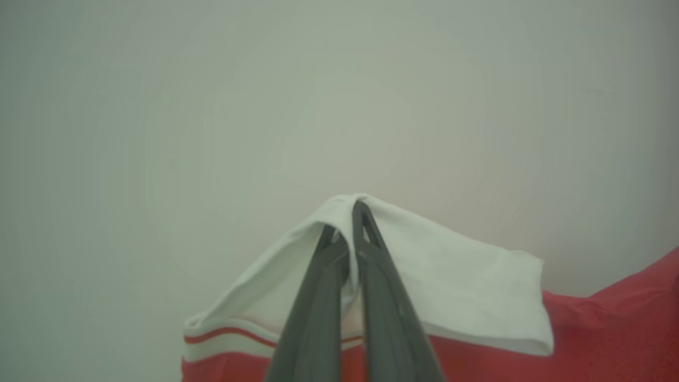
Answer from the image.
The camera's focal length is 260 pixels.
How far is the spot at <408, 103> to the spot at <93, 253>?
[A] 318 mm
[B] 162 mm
[A] 318 mm
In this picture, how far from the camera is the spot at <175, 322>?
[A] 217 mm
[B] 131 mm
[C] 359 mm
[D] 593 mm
[A] 217 mm
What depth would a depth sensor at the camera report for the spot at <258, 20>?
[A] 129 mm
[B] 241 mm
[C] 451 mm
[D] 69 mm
[B] 241 mm
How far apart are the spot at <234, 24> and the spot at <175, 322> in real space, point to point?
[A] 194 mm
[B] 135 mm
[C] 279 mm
[C] 279 mm
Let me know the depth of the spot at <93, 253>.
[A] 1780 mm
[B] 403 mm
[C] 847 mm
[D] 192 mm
[D] 192 mm
